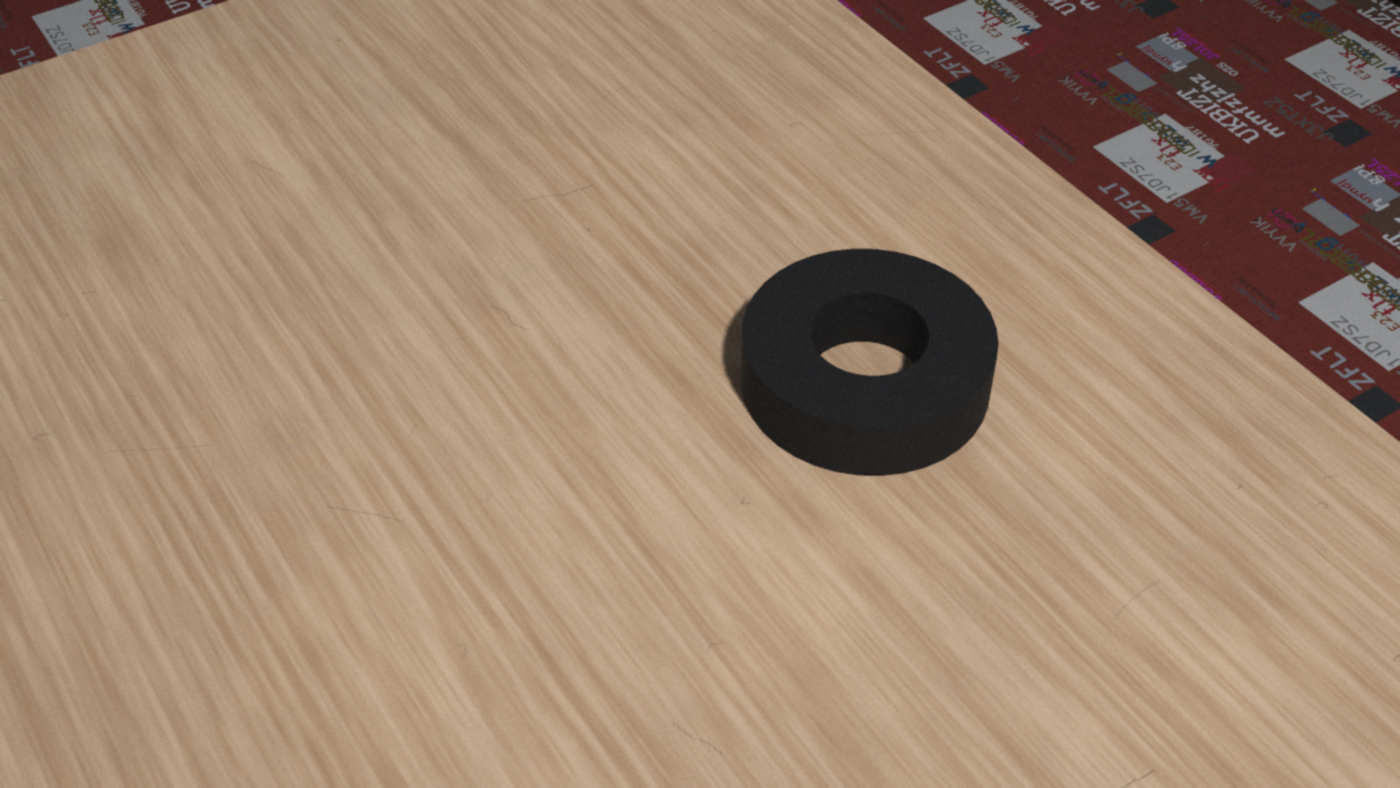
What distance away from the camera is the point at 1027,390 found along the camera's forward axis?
18.08 inches

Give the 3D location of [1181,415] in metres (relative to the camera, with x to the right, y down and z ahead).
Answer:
(0.131, 0.006, 0.452)

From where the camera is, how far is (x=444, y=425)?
45.1 centimetres

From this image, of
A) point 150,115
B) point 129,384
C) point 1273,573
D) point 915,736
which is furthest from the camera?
point 150,115

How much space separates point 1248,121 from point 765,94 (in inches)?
46.13

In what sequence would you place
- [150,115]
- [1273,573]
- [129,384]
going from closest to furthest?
[1273,573] → [129,384] → [150,115]

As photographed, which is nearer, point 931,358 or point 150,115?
point 931,358

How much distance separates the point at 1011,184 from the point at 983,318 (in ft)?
0.280

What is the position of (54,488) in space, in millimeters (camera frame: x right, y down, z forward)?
(-170, 25, 436)

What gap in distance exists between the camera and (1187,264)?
1457mm

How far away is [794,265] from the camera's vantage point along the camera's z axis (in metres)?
0.467

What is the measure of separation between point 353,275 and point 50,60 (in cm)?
16.3

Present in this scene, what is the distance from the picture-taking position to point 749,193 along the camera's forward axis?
518 mm

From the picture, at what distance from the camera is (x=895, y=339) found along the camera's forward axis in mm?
468

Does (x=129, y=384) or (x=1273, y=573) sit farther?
(x=129, y=384)

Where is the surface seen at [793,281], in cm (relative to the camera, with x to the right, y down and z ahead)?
(2.6, -3.1, 46.2)

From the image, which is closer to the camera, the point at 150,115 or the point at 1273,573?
the point at 1273,573

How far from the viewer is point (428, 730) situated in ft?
1.262

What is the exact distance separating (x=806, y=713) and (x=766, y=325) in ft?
0.369

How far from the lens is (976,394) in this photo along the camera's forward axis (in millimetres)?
433

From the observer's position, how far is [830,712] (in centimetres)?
38.8

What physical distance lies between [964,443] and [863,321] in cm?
4.7

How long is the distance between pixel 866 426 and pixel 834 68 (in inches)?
7.23
